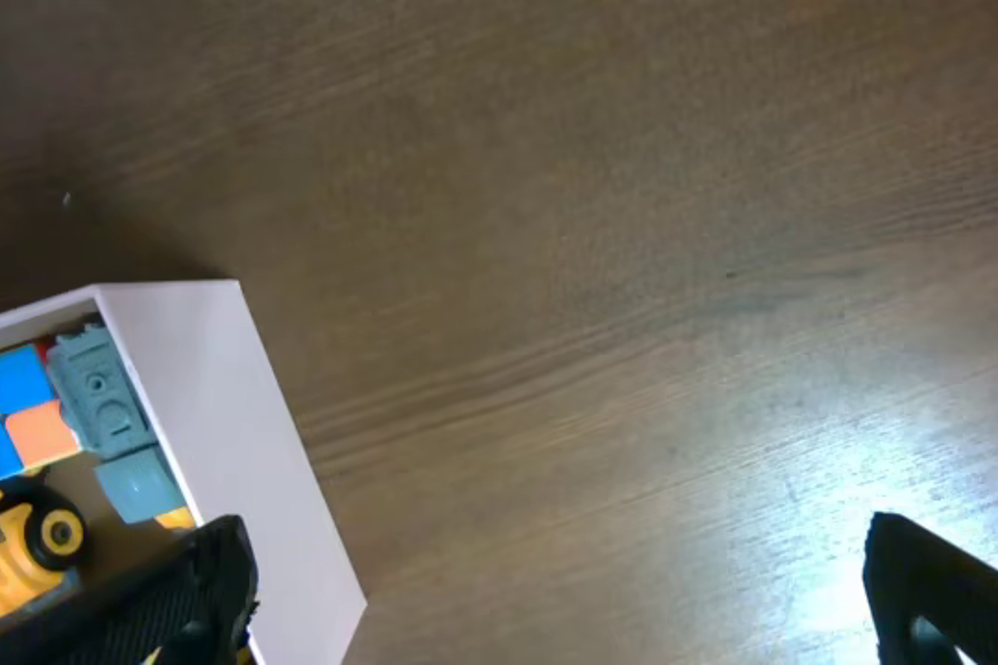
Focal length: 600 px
Q: How far in front of the tool tip does the yellow toy vehicle sit along the gripper's axis, ignoring sideways offset in inches? Leave out the unit.
A: 5.2
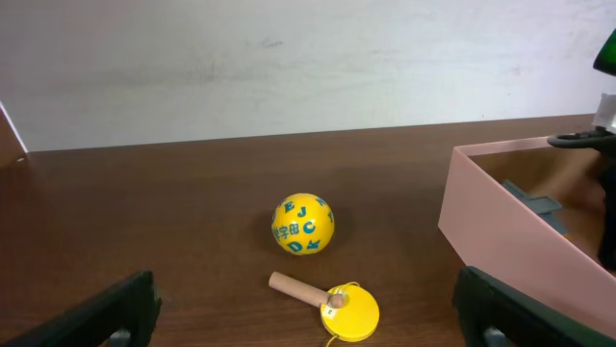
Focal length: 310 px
Q: How far in front of the tool tip does the disc sit along the gripper's axis, ignoring sideways offset in inches? Leave out the unit.
A: 4.2
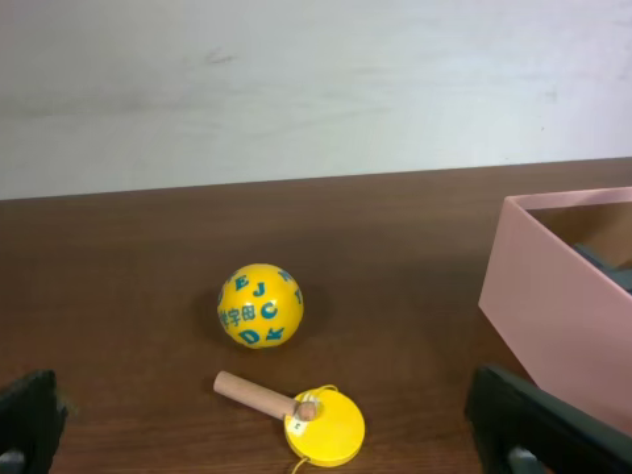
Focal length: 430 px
Q: How far in front of the tool tip does the wooden handle sit along the gripper's axis, ignoring sideways offset in inches? Leave out the unit.
A: 5.6
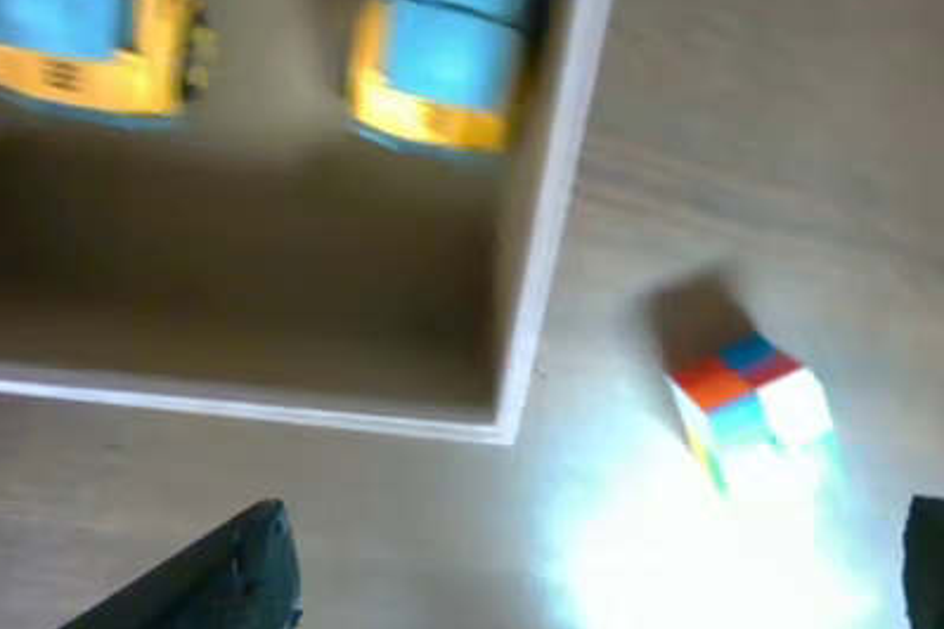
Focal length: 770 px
Q: How far in front of the tool tip does the two-by-two colour cube sit along the gripper's axis, ignoring sideways offset in inches? Leave out the unit.
A: 7.6
